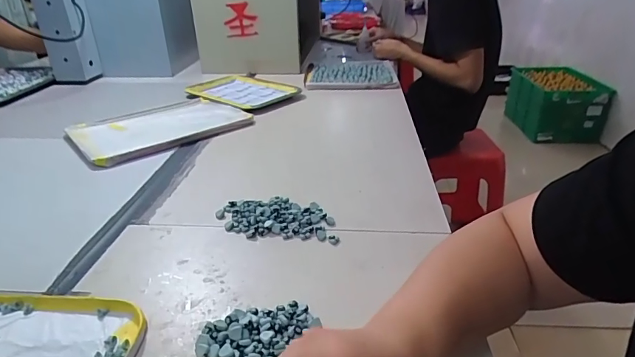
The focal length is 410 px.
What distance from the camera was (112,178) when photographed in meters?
0.713

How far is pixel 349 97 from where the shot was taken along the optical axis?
107.2 cm

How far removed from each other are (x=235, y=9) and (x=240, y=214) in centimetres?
81.7

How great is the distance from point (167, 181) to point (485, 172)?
111.8cm

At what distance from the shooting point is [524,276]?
35.3 centimetres

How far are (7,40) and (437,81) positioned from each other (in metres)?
1.372

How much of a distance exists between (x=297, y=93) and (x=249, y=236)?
582mm

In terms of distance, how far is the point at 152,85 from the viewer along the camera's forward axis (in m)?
1.160

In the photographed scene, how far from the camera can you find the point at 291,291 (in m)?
0.414

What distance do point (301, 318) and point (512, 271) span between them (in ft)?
0.613

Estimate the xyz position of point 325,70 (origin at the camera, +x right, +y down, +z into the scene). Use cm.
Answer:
(2.3, -32.0, 122.1)

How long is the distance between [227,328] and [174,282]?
10.0 centimetres

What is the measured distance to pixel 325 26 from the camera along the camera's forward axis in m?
1.951

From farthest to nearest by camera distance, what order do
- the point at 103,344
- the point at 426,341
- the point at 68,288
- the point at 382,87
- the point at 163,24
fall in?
the point at 163,24
the point at 382,87
the point at 68,288
the point at 103,344
the point at 426,341

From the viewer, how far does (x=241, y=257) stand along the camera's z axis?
463 mm

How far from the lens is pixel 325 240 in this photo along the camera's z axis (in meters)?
0.486

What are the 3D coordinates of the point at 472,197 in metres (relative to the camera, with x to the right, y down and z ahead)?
(0.643, 0.078, 1.718)

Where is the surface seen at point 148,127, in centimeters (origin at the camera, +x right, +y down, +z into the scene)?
(-34.7, -10.5, 84.6)

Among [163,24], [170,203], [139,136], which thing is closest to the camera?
[170,203]

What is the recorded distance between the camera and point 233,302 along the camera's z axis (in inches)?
15.74

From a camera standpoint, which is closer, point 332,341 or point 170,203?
point 332,341

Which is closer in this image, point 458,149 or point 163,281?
point 163,281

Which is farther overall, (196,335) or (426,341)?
(196,335)
